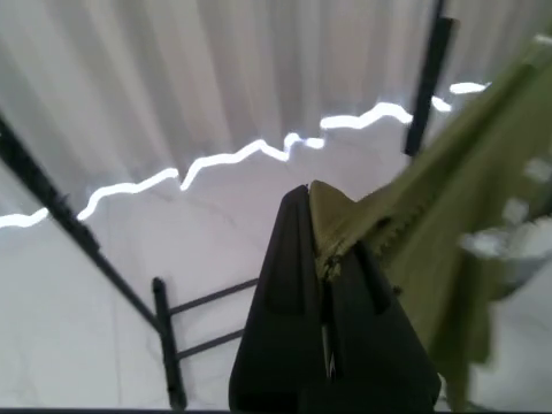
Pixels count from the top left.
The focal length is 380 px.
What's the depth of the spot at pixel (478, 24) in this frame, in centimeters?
About 147.4 cm from the camera.
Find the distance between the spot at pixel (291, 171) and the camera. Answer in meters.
The camera is 1.477 m from the spot at pixel (291, 171).
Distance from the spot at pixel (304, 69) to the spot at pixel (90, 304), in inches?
It's about 42.5 in.
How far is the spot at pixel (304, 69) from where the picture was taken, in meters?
Roughly 1.340 m from the viewpoint.
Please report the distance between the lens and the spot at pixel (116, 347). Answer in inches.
Looks like 42.5 in.
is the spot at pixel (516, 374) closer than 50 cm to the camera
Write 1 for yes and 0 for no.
0
